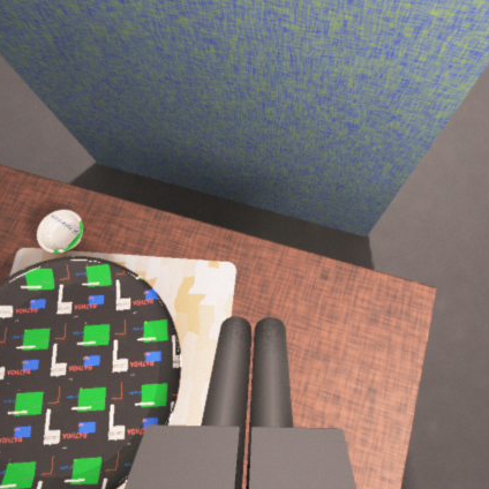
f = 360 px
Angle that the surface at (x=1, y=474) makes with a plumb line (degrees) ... 68°
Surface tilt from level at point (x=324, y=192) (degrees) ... 90°
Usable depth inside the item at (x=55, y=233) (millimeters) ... 13 millimetres
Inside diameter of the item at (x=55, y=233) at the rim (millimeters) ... 45 millimetres
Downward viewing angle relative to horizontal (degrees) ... 71°
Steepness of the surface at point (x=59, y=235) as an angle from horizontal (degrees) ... 2°
